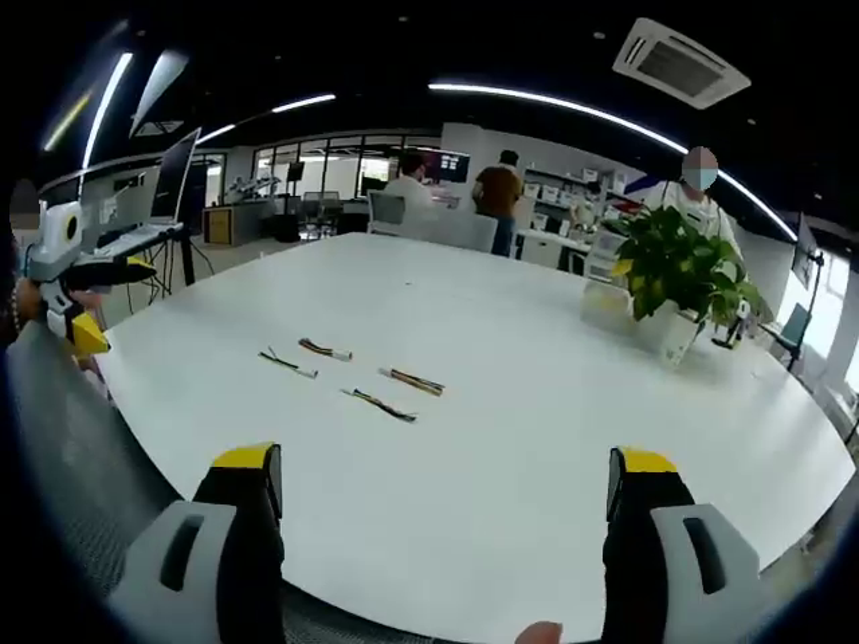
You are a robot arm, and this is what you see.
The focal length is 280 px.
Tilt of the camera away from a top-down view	64 deg
